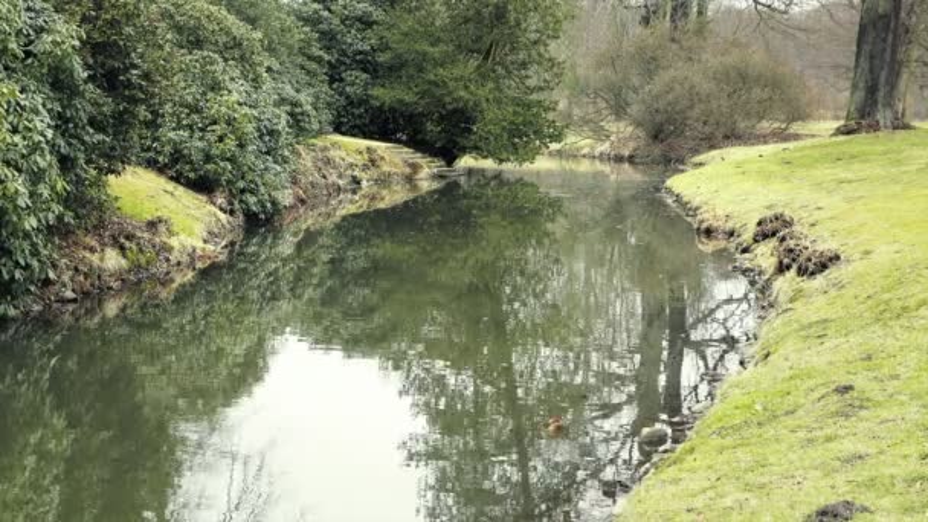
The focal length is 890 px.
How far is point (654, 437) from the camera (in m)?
10.16
